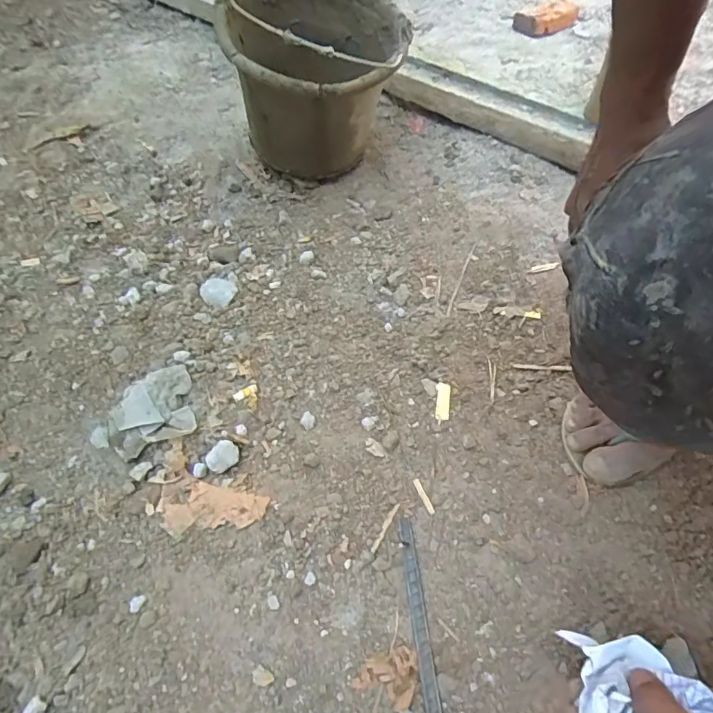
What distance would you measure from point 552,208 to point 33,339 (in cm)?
78.1

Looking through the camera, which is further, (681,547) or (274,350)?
(274,350)

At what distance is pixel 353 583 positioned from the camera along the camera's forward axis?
0.464 meters

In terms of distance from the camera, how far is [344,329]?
65.1 cm

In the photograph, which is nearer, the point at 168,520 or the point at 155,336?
the point at 168,520

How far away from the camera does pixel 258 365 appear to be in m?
0.622

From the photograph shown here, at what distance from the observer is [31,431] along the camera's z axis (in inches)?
23.01

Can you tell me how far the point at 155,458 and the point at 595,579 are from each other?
475mm

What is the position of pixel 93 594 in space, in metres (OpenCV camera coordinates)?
(-0.259, 0.235, 0.471)

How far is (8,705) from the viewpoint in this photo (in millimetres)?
419

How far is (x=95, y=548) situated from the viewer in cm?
49.7

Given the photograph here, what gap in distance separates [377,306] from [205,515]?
34.4 cm

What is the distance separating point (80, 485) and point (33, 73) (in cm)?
109.5

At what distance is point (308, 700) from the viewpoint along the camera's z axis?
0.409 metres

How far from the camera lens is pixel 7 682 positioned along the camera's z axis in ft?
1.413

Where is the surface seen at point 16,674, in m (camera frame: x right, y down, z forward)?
(-0.309, 0.289, 0.433)

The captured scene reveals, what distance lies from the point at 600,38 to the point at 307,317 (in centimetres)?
110.2

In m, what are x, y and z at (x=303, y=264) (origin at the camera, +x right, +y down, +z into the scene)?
(-0.081, -0.140, 0.728)

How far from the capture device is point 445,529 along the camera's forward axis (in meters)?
0.491

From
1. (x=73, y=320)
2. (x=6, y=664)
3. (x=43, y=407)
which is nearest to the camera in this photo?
(x=6, y=664)

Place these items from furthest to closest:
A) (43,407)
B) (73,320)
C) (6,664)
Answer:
(73,320) → (43,407) → (6,664)

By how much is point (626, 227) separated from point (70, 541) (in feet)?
1.879

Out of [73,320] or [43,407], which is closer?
[43,407]
